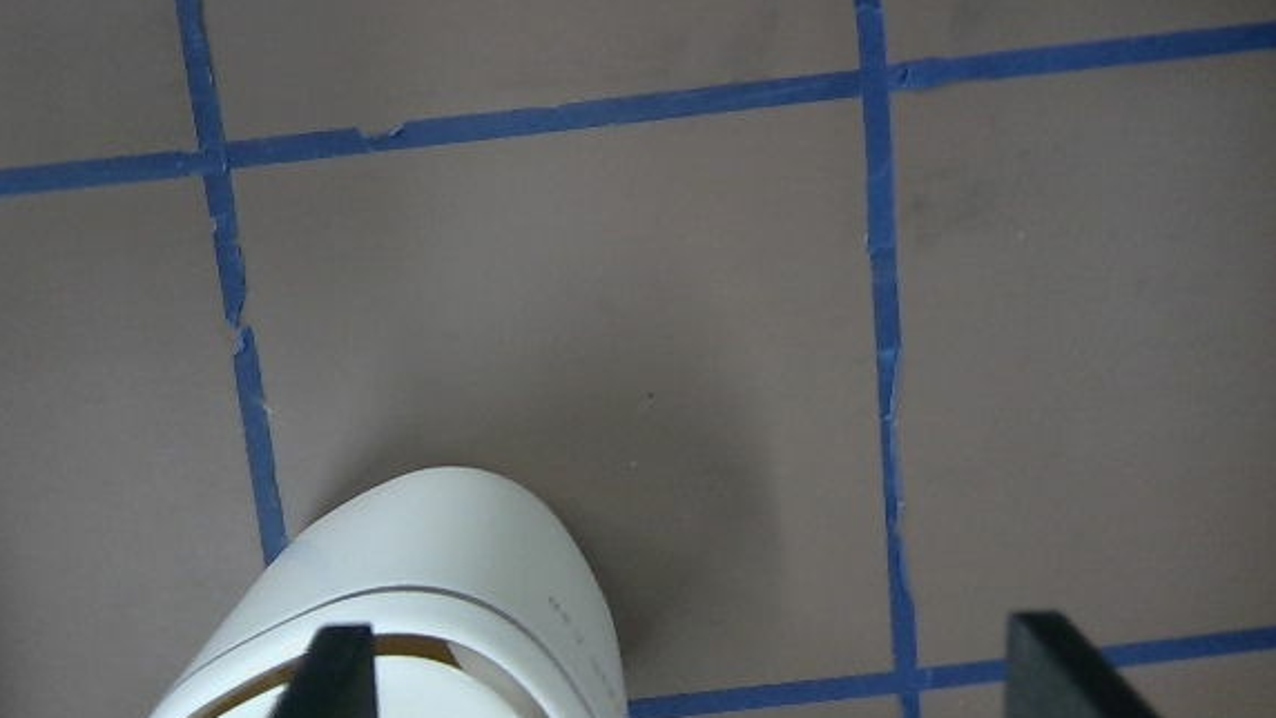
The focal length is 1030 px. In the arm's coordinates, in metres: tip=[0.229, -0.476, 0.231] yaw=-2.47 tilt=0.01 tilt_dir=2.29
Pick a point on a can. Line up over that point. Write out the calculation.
Can: pixel (447, 625)
Spot straight below the gripper: (641, 359)
Error right in the image ≈ -0.054 m
Error up in the image ≈ -0.042 m
Image right, in the arm's axes = (cos(yaw), sin(yaw)) = (cos(-2.47), sin(-2.47)) = (-0.783, -0.622)
Image up, in the arm's axes = (-sin(yaw), cos(yaw)) = (0.622, -0.783)
Move = error right · image right + error up · image up = -0.054 · (-0.783, -0.622) + (-0.042) · (0.622, -0.783) = (0.016, 0.066) m
Target = tip + move = (0.229, -0.476) + (0.016, 0.066) = (0.245, -0.410) m
Distance to move = √(0.016² + 0.066²) = 0.068 m
Lined up to begin with (within 0.02 m)? 0.068 ≥ 0.02, so no
